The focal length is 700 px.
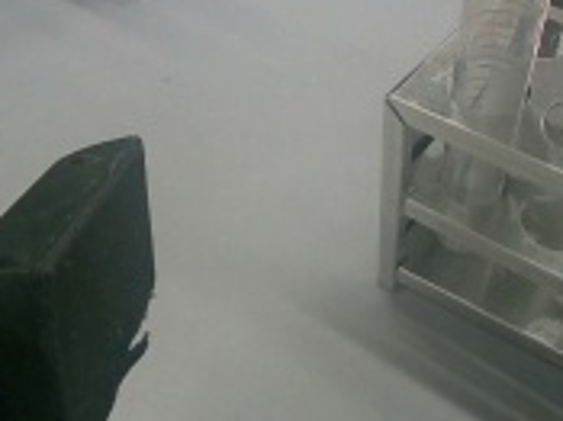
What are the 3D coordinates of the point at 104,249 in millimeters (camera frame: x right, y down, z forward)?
(-21, 5, 87)

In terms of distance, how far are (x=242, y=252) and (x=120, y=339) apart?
0.129m

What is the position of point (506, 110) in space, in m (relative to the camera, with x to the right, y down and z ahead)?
(0.048, -0.021, 0.147)

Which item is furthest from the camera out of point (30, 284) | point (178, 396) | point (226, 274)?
point (226, 274)

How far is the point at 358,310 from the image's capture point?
0.203m

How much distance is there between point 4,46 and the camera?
0.980 feet

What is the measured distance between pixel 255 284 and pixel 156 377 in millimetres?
39

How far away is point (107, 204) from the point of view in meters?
0.088

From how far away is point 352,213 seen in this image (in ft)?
0.745

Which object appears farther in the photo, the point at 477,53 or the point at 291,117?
the point at 291,117

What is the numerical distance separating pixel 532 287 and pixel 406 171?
0.051 metres

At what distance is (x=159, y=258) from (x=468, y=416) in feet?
0.336

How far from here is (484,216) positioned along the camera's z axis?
0.168 meters

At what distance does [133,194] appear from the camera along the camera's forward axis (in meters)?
0.096

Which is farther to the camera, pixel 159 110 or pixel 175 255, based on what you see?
pixel 159 110

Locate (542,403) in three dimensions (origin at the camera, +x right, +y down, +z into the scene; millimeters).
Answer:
(69, 51, 181)

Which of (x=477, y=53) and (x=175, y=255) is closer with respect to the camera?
(x=477, y=53)

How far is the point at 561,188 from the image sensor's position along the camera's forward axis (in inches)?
5.48

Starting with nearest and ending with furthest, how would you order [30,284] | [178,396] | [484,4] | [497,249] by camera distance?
[30,284], [484,4], [497,249], [178,396]

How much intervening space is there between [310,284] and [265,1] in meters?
0.154

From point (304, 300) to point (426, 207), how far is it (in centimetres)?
5.3

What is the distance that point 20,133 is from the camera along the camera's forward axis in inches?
10.30

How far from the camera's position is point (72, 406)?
0.077 m
